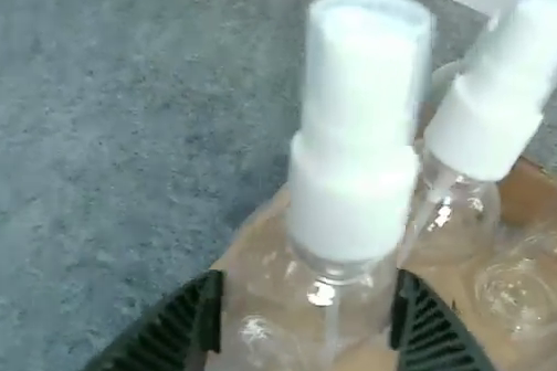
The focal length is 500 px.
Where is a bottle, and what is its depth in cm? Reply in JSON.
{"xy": [487, 117], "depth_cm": 11.8}
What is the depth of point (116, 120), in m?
0.254
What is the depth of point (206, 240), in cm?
22.4
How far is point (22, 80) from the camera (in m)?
0.262
